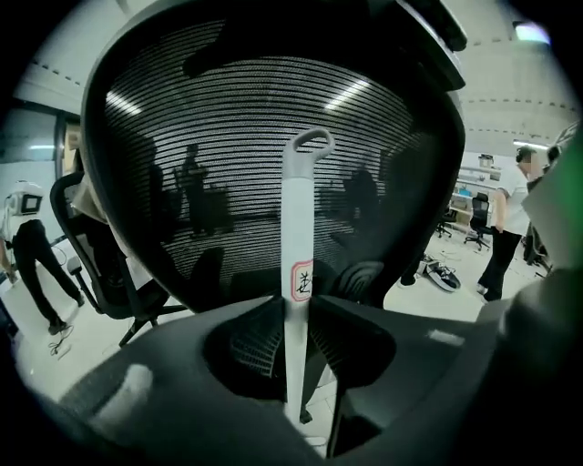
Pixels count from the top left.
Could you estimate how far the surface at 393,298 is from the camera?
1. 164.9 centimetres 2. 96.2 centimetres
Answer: 2.
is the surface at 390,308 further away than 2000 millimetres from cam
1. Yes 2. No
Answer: 2.
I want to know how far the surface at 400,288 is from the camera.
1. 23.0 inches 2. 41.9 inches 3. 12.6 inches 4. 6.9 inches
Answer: 2.
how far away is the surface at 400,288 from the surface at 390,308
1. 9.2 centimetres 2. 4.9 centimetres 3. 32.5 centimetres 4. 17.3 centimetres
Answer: 3.
